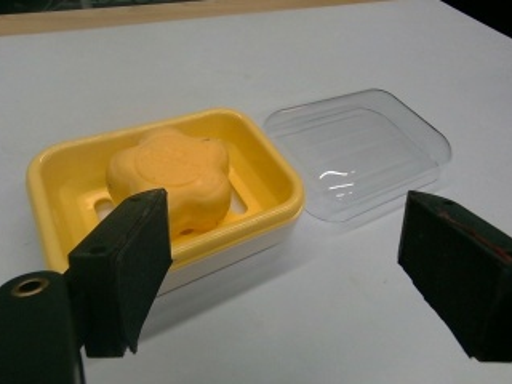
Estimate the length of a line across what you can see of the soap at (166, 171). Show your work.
Real span: about 5.9 cm
Opposite edges: (131, 147), (226, 212)
Span in the image = sqrt((226 - 131)^2 + (212 - 147)^2) = 115 px
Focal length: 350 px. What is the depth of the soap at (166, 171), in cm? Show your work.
Depth = focal length * real span / span in the image = 350 * 5.9 / 115 = 18.0 cm
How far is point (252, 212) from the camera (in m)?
0.207
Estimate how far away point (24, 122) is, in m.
0.243
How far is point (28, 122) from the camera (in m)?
0.243
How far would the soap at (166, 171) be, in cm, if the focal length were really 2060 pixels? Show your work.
Depth = focal length * real span / span in the image = 2060 * 5.9 / 115 = 105.7 cm
